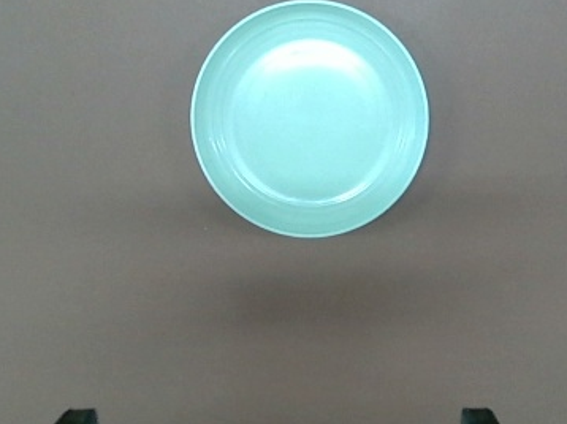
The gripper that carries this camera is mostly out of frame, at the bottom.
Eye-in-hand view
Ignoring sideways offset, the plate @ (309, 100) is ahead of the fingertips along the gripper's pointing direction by 37.2 centimeters.
